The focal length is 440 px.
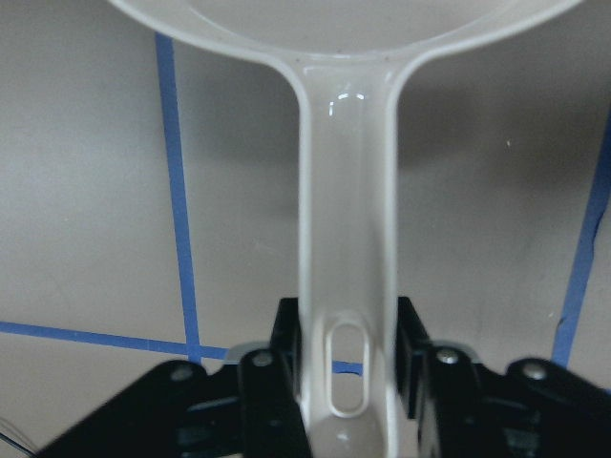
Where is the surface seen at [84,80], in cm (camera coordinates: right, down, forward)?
(-13.8, -9.1, 27.1)

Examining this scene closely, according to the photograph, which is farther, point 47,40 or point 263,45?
point 47,40

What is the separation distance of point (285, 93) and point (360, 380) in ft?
0.624

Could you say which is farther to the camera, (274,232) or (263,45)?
(274,232)

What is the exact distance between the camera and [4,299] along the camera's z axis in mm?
321

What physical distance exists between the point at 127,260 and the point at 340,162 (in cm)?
19.8

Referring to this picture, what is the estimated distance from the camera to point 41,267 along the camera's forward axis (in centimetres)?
31.0

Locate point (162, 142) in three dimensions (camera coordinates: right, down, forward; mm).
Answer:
(-91, -53, 273)

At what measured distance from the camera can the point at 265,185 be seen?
0.269 m

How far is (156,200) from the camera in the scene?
28.4 cm

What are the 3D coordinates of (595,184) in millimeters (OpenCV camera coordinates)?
(154, -23, 237)

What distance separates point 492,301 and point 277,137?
16.1cm

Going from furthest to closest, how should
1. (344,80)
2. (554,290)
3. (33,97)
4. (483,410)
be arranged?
(33,97) → (554,290) → (344,80) → (483,410)

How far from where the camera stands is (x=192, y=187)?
27.8 centimetres

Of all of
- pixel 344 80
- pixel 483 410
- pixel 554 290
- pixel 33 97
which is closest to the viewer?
pixel 483 410

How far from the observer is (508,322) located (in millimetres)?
266

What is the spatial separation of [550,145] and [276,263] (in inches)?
6.73

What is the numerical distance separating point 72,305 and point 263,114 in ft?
0.645

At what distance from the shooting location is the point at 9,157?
0.293m

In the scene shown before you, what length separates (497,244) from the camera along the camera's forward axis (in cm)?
25.5

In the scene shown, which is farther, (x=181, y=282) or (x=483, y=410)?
(x=181, y=282)

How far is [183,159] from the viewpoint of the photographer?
0.274 m

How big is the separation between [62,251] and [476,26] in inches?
11.30
